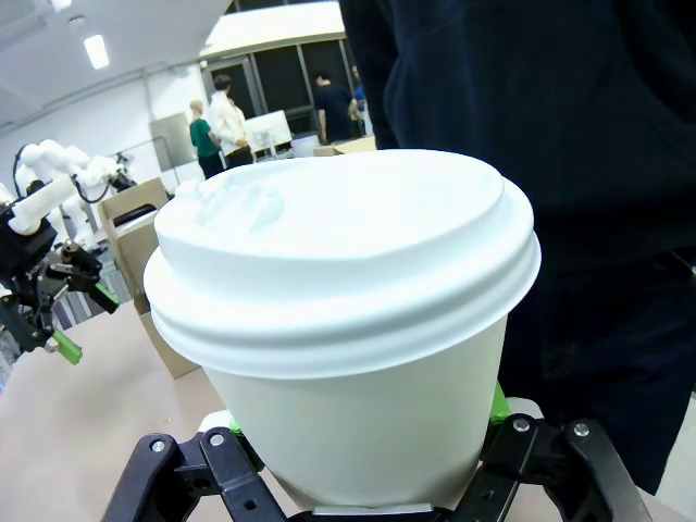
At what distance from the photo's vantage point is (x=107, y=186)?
181.9cm

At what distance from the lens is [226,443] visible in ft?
0.317

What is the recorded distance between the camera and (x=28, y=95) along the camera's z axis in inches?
138.61

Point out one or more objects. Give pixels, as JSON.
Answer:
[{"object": "lidded cup", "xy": [346, 326]}]

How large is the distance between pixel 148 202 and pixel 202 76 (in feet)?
19.868

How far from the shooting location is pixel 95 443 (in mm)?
340

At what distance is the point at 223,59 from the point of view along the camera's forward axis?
5342 millimetres

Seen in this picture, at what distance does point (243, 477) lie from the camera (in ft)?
0.277

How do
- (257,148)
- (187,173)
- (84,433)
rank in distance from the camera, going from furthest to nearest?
(187,173)
(257,148)
(84,433)

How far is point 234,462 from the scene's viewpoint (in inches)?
3.51

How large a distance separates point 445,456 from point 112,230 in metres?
0.466

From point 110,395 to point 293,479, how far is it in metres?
0.451

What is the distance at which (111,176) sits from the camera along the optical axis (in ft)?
5.918

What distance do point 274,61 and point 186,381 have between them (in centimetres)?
641.1

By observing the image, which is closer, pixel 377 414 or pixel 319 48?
pixel 377 414

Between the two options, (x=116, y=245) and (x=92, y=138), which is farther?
(x=92, y=138)

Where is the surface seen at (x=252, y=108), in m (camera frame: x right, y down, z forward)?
(-1.486, -2.493, 5.680)

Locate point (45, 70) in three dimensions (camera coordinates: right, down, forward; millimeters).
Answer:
(-3514, -2302, 3160)
